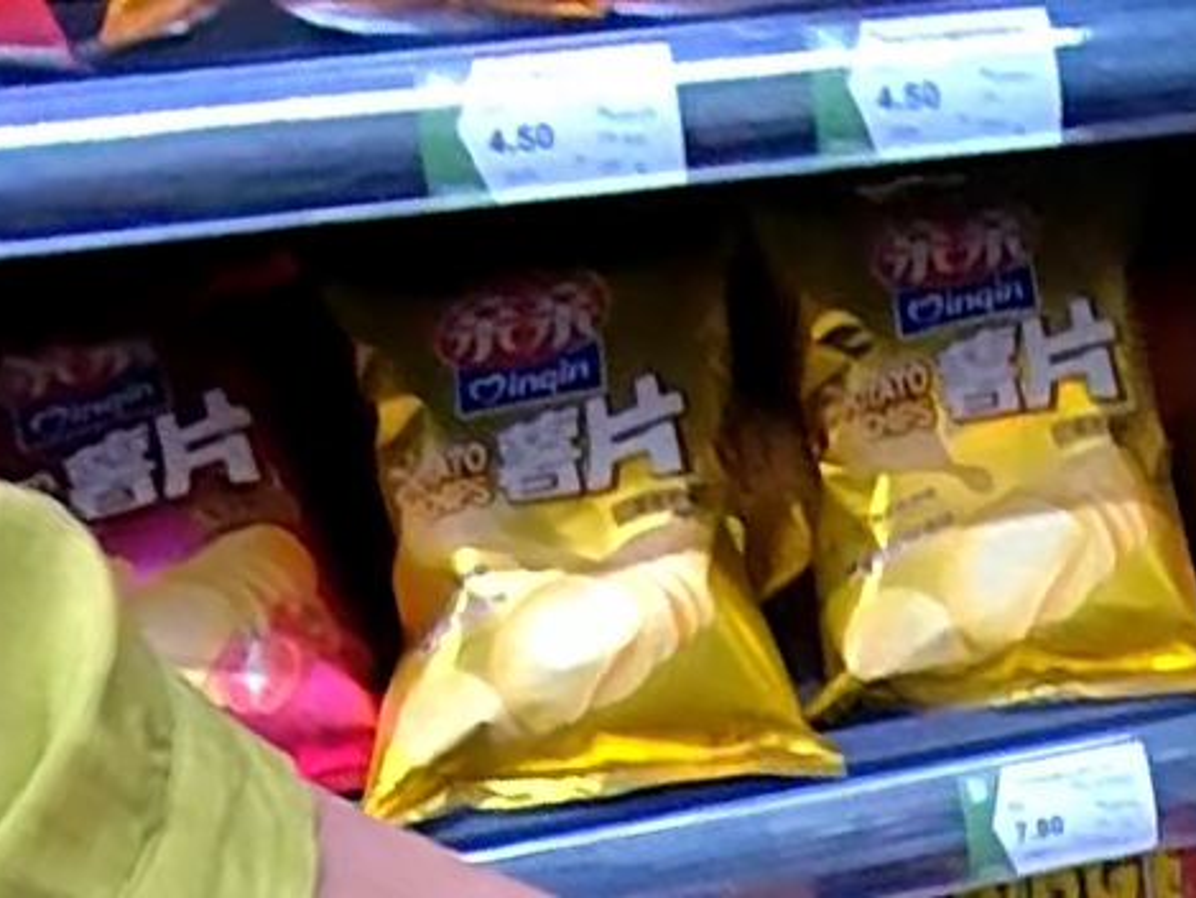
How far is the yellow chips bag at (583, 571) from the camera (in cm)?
58.5
